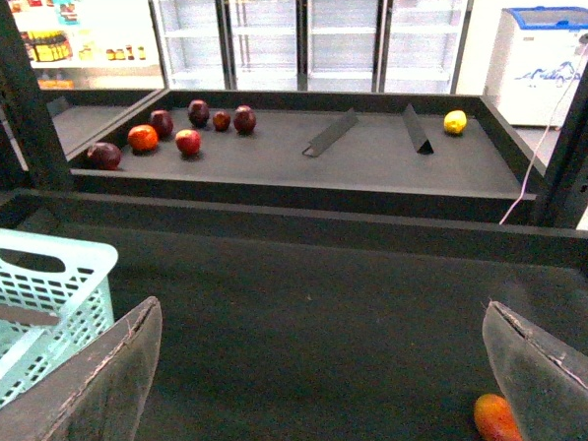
pixel x=281, y=336 observed depth	24.2 inches
pixel x=244, y=145 depth from viewpoint	49.1 inches
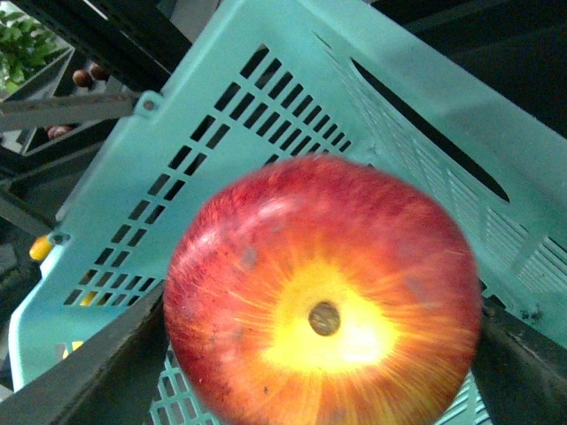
pixel x=438, y=374 observed depth	2.7 inches
pixel x=363, y=52 depth from viewpoint	6.3 inches
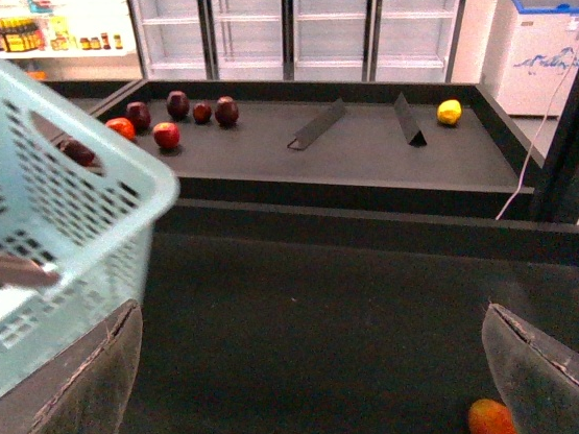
pixel x=466, y=94 observed depth	55.0 inches
pixel x=559, y=163 depth from viewpoint	28.6 inches
